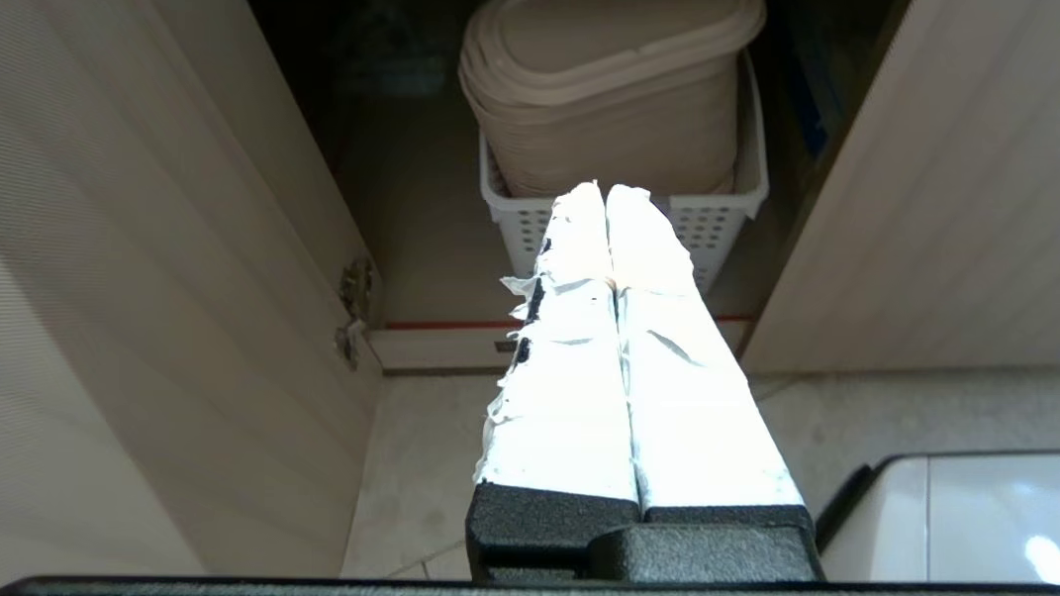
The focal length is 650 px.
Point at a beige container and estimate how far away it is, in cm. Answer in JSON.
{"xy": [600, 72], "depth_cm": 48.8}
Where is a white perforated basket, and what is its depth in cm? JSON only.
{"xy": [705, 216], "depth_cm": 58.4}
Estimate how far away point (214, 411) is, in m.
0.408
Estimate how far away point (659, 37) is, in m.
0.494
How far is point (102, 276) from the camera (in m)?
0.313
